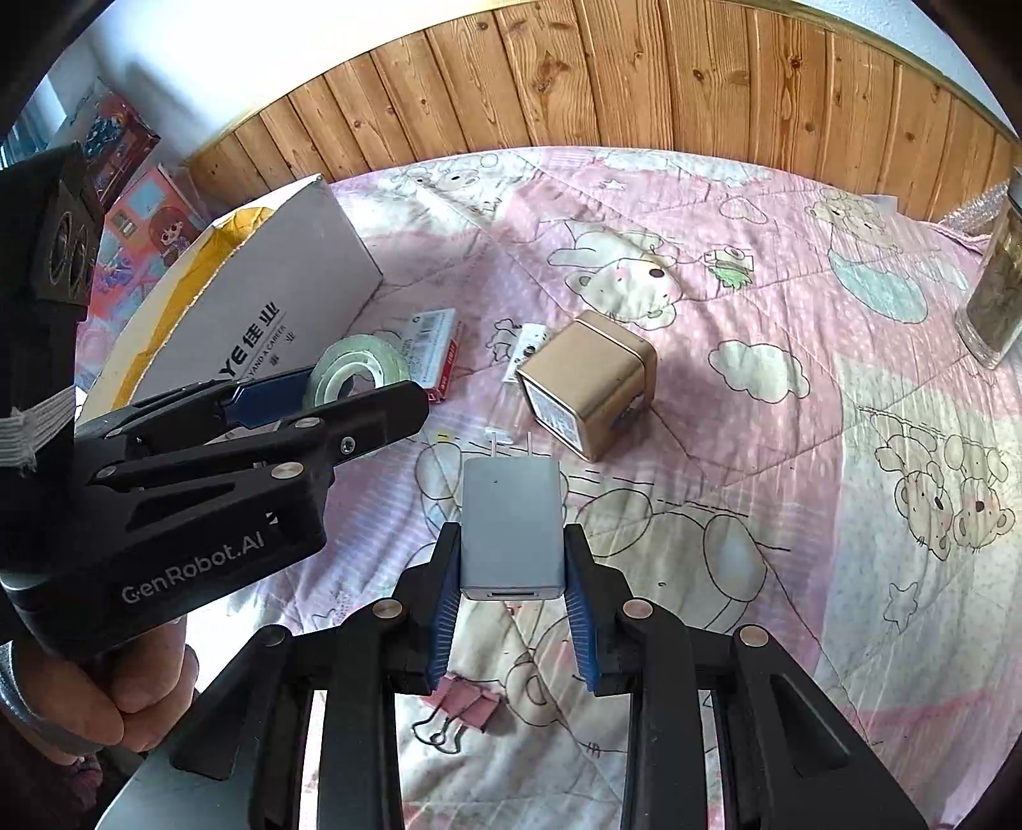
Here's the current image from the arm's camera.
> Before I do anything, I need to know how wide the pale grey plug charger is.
Approx. 30 mm
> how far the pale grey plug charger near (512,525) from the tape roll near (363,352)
Approx. 85 mm
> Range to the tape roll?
Approx. 139 mm
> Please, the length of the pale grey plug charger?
Approx. 43 mm
